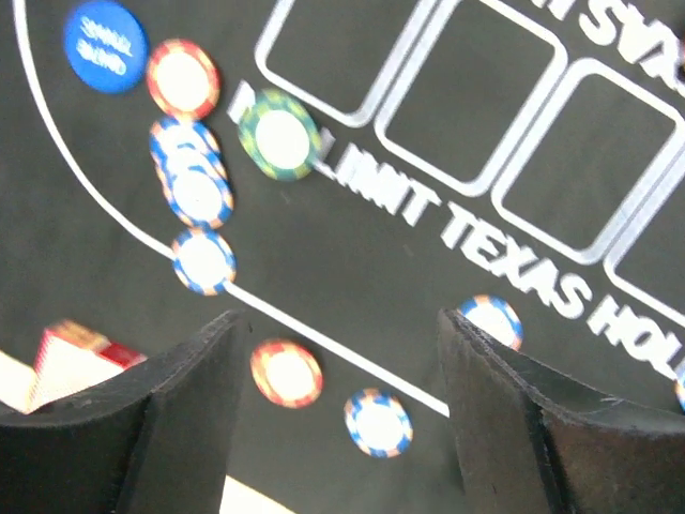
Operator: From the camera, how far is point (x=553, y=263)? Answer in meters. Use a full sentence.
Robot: The distance from the camera to point (x=553, y=263) comes out to 0.274m.
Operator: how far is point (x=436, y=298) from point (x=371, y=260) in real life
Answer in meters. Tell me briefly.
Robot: Straight-line distance, point (x=371, y=260) to point (x=436, y=298): 0.046m.
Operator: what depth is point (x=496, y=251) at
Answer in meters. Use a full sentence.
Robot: The camera sees point (x=496, y=251) at a depth of 0.276m.
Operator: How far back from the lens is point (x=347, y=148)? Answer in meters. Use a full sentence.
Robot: The estimated depth of point (x=347, y=148) from the camera is 0.271m.
